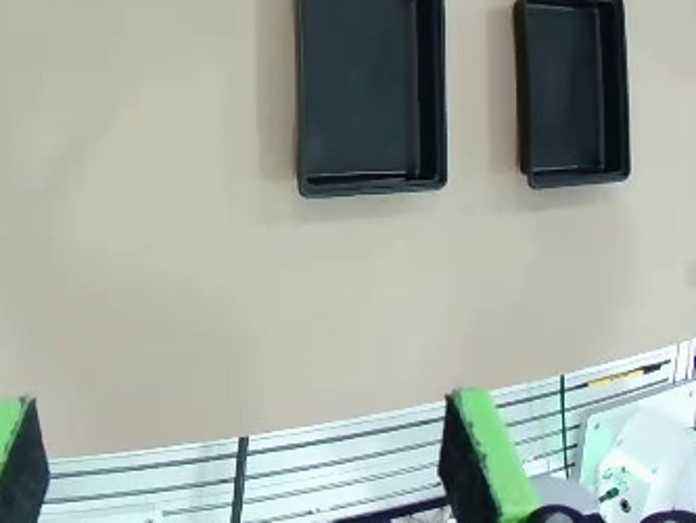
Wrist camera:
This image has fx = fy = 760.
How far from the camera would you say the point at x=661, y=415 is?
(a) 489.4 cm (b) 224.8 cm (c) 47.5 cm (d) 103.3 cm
(d) 103.3 cm
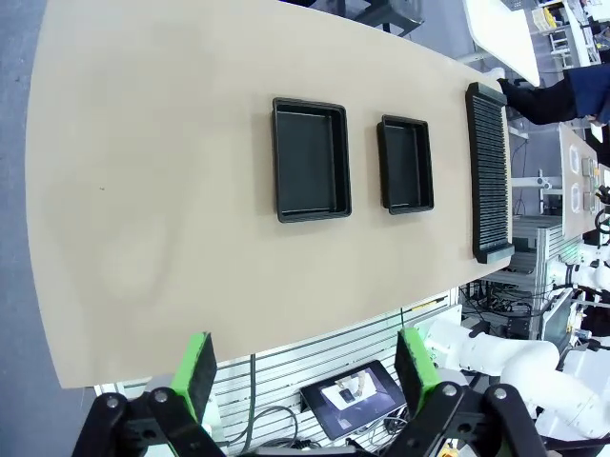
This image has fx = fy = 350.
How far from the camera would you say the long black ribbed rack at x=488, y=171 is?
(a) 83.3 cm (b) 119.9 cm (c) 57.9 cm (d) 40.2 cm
(a) 83.3 cm
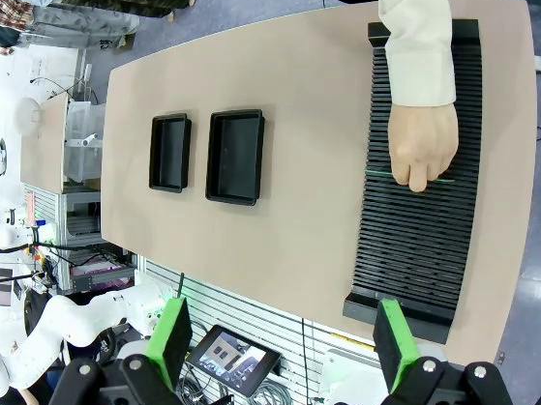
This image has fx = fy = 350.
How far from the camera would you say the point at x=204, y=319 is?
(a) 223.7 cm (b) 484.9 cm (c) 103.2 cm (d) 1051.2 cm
(c) 103.2 cm
